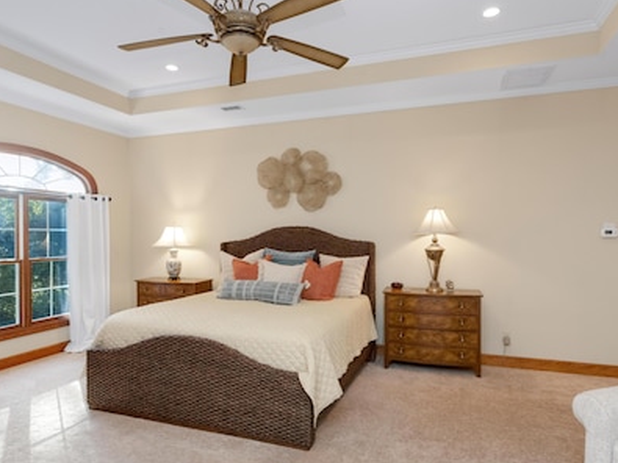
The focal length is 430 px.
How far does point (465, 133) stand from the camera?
436cm

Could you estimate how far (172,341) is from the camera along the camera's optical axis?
289 centimetres

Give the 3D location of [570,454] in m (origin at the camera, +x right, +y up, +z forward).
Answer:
(1.56, -1.33, 2.50)

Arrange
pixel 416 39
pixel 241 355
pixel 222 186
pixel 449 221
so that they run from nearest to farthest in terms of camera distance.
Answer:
pixel 241 355
pixel 416 39
pixel 449 221
pixel 222 186

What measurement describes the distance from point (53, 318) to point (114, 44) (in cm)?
309

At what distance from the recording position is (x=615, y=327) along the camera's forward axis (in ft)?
12.8

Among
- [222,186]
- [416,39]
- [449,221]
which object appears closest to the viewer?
[416,39]

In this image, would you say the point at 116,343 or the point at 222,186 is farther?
the point at 222,186

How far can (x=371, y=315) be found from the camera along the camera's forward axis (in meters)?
4.35

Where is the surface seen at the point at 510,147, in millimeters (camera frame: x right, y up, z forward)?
(1978, 812, 4220)

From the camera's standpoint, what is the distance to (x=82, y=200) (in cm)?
493

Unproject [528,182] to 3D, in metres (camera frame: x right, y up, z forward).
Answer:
(2.13, 0.47, 4.18)

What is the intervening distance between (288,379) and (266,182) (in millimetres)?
2840

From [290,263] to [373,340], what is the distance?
1.18 m

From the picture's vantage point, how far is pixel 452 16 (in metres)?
3.29

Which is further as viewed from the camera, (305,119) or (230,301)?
(305,119)

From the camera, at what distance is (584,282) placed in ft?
13.1

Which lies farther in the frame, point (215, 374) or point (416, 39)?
point (416, 39)

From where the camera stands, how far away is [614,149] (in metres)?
3.95

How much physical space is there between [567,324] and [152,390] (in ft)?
12.2

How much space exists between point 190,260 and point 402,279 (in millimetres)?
2715

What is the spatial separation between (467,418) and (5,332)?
4.37 meters

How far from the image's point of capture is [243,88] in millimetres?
4428
